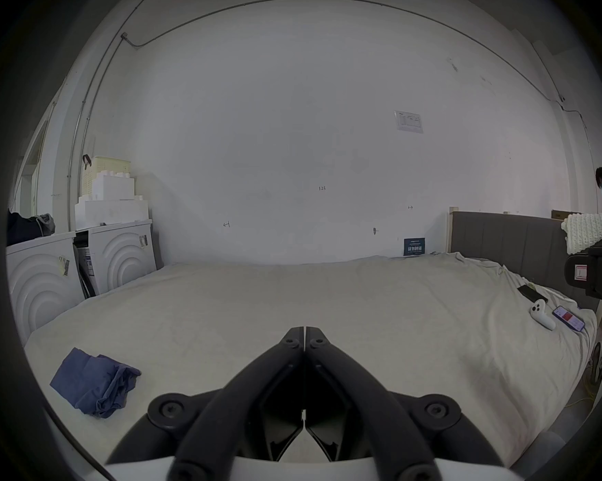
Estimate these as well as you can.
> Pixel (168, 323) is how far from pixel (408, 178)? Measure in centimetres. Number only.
148.7
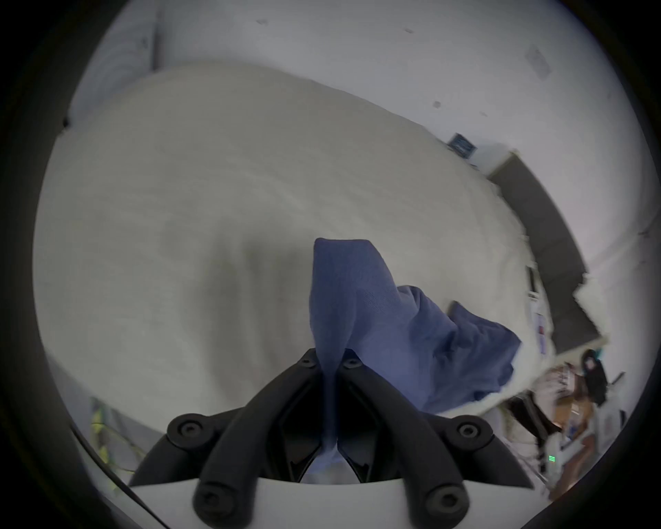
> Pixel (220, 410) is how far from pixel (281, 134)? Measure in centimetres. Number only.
43.1
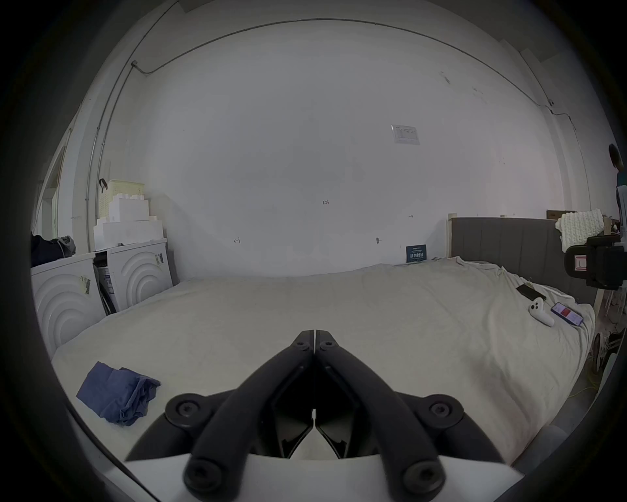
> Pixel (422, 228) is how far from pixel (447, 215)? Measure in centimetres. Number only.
28.0
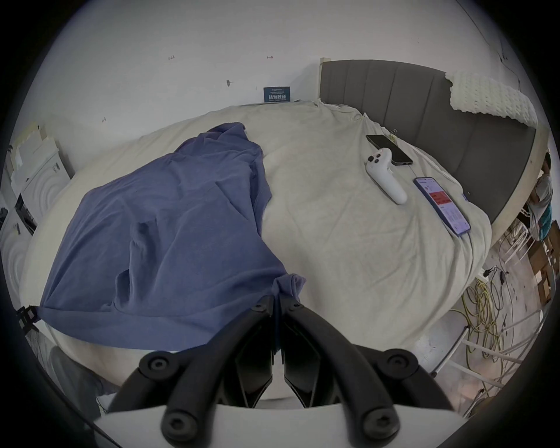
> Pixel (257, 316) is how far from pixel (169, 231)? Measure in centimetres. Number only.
18.8
